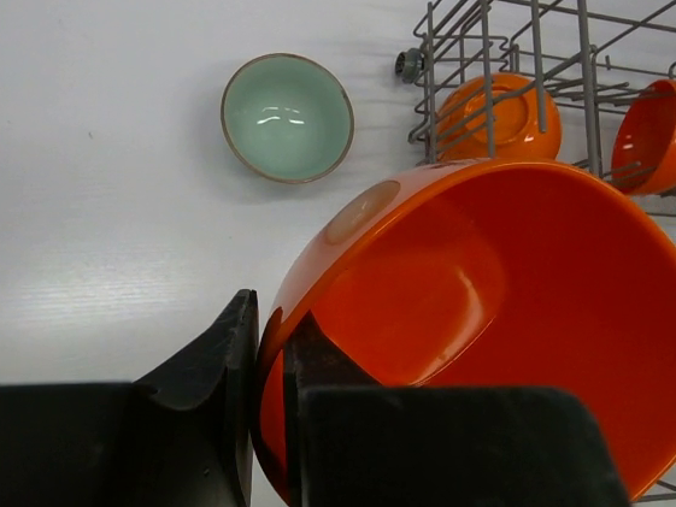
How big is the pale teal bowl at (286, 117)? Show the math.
Real span ~ 11.9 cm
Opposite edges: (221, 118), (353, 118)
Span in the image = 353 - 221 = 132 px
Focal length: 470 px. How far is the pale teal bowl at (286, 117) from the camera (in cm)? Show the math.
Distance from the camera = focal length * real span / span in the image = 470 * 11.9 / 132 = 42.4 cm
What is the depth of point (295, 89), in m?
0.438
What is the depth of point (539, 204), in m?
0.145
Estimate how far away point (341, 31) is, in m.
0.500
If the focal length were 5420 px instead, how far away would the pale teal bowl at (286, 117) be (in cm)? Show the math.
Distance from the camera = focal length * real span / span in the image = 5420 * 11.9 / 132 = 488.6 cm
